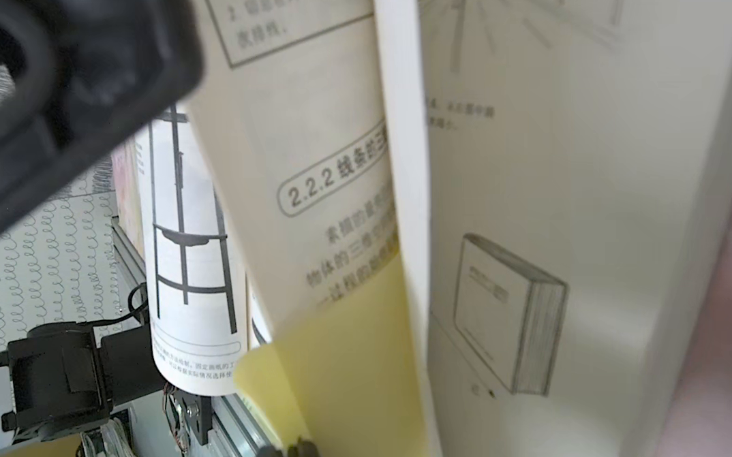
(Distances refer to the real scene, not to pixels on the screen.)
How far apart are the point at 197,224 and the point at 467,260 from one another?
138mm

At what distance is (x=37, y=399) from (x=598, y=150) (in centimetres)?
42.6

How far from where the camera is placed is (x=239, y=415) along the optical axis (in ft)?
1.09

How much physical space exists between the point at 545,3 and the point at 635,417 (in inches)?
3.51

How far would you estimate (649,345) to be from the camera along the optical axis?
0.371 ft

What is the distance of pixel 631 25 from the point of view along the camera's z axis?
100mm

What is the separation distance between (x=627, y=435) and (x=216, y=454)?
0.34 meters

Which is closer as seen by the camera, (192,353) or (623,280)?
(623,280)

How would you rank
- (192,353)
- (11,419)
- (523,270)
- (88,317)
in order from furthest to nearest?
(88,317) → (11,419) → (192,353) → (523,270)

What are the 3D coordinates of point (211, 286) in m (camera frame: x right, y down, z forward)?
(-0.081, 0.028, 0.229)

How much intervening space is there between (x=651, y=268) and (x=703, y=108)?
3.1 centimetres

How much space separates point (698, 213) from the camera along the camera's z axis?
101mm

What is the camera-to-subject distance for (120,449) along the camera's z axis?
727 millimetres

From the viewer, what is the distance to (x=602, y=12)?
10.2cm

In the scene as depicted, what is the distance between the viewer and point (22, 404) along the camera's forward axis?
1.101ft

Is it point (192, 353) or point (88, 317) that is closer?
point (192, 353)

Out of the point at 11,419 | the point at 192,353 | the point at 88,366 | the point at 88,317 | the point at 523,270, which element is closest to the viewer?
the point at 523,270

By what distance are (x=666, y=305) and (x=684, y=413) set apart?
0.02 m

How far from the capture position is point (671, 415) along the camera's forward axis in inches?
4.46

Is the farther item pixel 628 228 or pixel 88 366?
pixel 88 366

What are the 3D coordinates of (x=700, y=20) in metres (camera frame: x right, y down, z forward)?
(0.058, -0.035, 0.093)

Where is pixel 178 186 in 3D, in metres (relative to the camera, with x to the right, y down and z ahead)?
(-0.094, -0.019, 0.214)

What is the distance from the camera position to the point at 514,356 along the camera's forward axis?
0.14 metres
